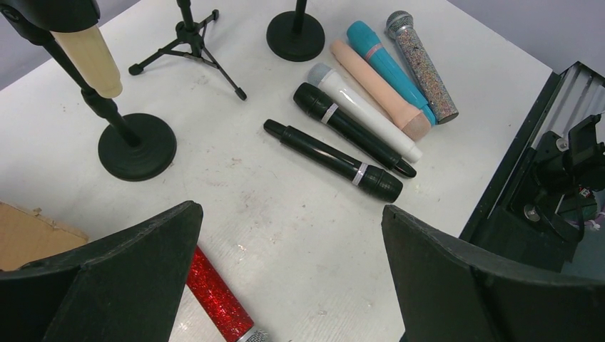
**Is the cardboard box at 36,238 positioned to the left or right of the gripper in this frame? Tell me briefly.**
Pretty sure it's left.

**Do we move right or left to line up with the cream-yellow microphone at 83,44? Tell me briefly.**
Looks like left.

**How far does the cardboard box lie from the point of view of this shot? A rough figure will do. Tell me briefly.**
11 inches from the camera.

